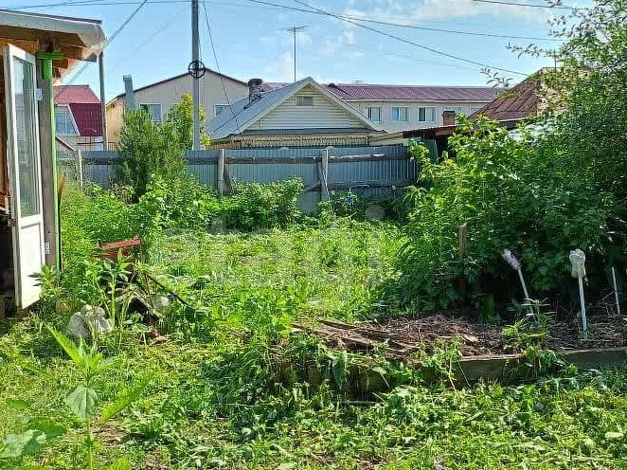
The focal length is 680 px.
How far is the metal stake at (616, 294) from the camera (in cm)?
539.6
